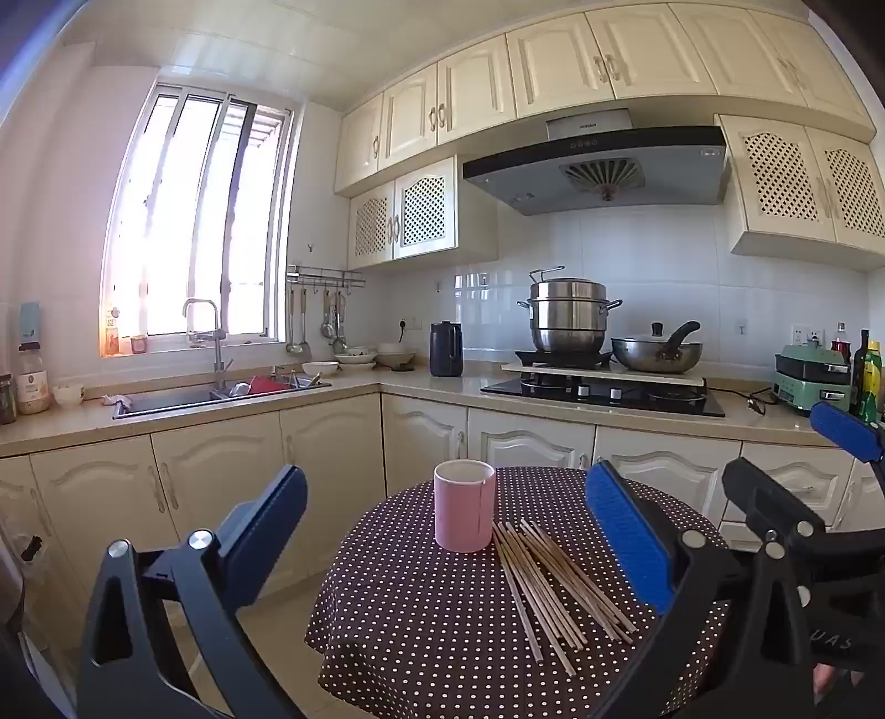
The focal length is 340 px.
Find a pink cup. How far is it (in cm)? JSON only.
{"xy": [463, 506], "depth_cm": 41.1}
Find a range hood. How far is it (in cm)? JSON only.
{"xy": [598, 166], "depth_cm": 88.8}
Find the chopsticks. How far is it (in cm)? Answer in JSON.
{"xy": [573, 585], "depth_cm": 32.7}
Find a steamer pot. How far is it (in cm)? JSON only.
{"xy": [566, 315], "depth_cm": 104.3}
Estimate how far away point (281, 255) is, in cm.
149.5
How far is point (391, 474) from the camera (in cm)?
134.8
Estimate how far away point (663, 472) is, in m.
0.713
